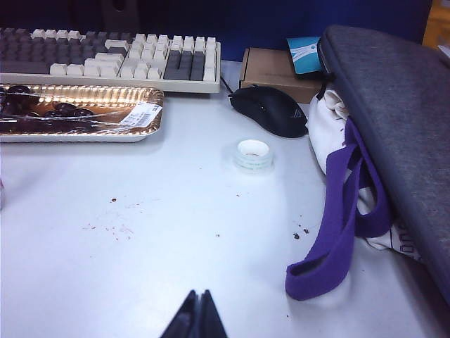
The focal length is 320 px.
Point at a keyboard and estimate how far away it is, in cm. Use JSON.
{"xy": [49, 56], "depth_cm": 49.2}
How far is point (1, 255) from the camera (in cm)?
24.9
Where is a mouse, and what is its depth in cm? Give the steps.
Position in the image: (263, 103)
Opposite edges: (260, 125), (282, 91)
Size in the image = sqrt((282 - 260)^2 + (125 - 91)^2) = 40 px
Actual size ≈ 5.6 cm
Distance = focal length * actual size / size in the image = 320 * 5.6 / 40 = 44.8 cm
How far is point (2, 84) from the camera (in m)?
0.445
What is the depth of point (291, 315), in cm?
22.7
